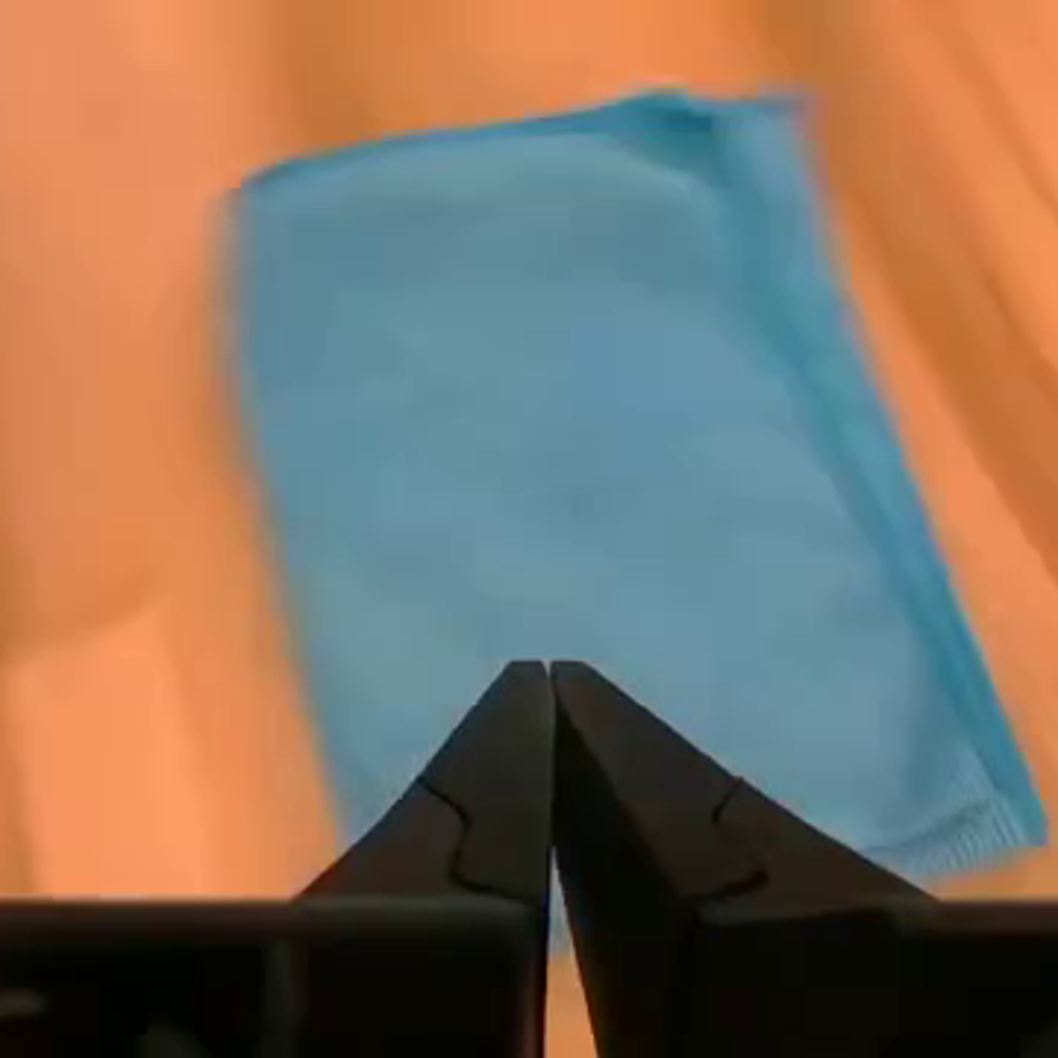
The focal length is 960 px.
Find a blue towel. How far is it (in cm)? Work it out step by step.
Position in the image: (583, 474)
Endpoints: (288, 593), (898, 453)
Apparent span = sqrt((898 - 288)^2 + (593 - 453)^2) = 626 px
True span ≈ 15.3 cm
Distance from the camera = focal length * true span / apparent span = 960 * 15.3 / 626 = 23.5 cm
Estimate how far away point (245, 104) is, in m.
0.285
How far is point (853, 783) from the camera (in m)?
0.209
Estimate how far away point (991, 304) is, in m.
0.238
